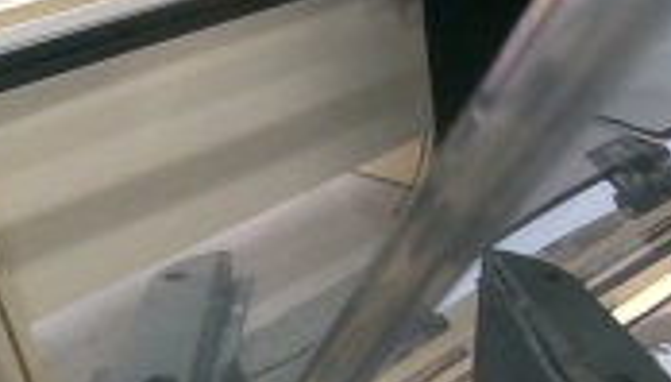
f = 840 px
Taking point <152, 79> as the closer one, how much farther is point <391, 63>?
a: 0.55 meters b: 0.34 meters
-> b
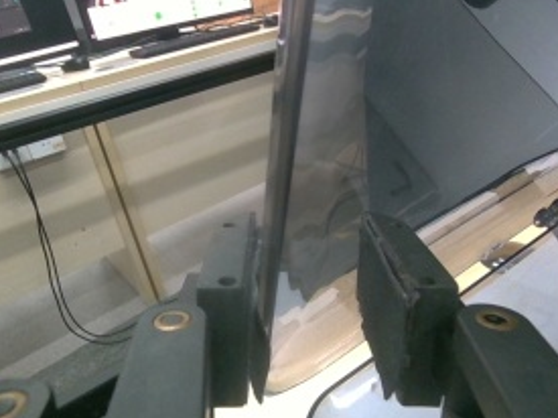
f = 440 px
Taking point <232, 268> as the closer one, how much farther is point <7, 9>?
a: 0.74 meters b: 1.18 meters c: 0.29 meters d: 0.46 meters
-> b
